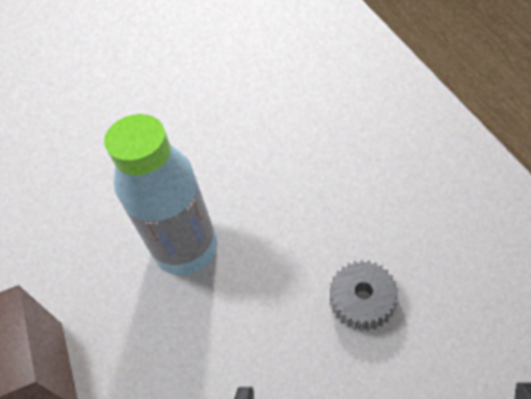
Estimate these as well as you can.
- Along the gripper's pointing direction, how far is the fingertip plane from the bottle?
(A) 6 inches (B) 10 inches (C) 28 inches (D) 17 inches
- (A)
- Left/right offset of the bottle with respect to the end effector?
(A) 4 inches to the left (B) 4 inches to the right
- (A)
- Work out how far left or right the block is from the claw.
(A) 7 inches to the right (B) 7 inches to the left
- (B)
- Which way is the spot at pixel <222, 15> from the gripper, left or right?
(A) left (B) right
- (A)
